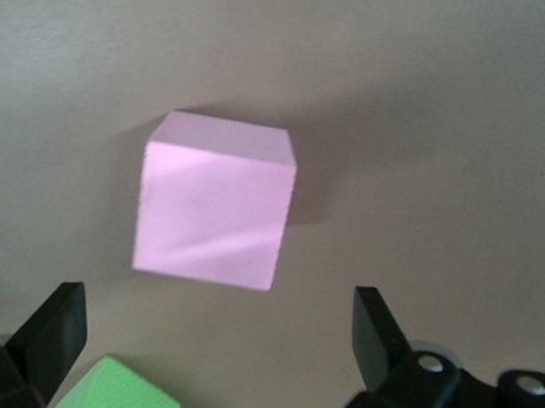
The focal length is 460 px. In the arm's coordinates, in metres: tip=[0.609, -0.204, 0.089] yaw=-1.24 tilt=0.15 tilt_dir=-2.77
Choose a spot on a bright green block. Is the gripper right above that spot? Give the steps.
Bright green block: pixel (110, 389)
Spot straight below the gripper: (224, 263)
Error right in the image ≈ -0.073 m
Error up in the image ≈ -0.105 m
Image right, in the arm's axes = (cos(yaw), sin(yaw)) = (cos(-1.24), sin(-1.24)) = (0.325, -0.946)
Image up, in the arm's axes = (-sin(yaw), cos(yaw)) = (0.946, 0.325)
Move = error right × image right + error up × image up = -0.073 × (0.325, -0.946) + (-0.105) × (0.946, 0.325) = (-0.123, 0.035) m
Goal = tip + move = (0.609, -0.204) + (-0.123, 0.035) = (0.486, -0.169) m
Length of the move = √((-0.123)² + 0.035²) = 0.128 m
Lined up (within 0.02 m)? 0.128 ≥ 0.02, so no
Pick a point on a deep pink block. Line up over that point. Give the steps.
Deep pink block: pixel (217, 182)
Spot straight below the gripper: (224, 263)
Error right in the image ≈ -0.002 m
Error up in the image ≈ 0.039 m
Image right, in the arm's axes = (cos(yaw), sin(yaw)) = (cos(-1.24), sin(-1.24)) = (0.325, -0.946)
Image up, in the arm's axes = (-sin(yaw), cos(yaw)) = (0.946, 0.325)
Move = error right × image right + error up × image up = -0.002 × (0.325, -0.946) + 0.039 × (0.946, 0.325) = (0.036, 0.015) m
Goal = tip + move = (0.609, -0.204) + (0.036, 0.015) = (0.645, -0.189) m
Length of the move = √(0.036² + 0.015²) = 0.039 m
Lined up before moving (within 0.02 m)? 0.039 ≥ 0.02, so no
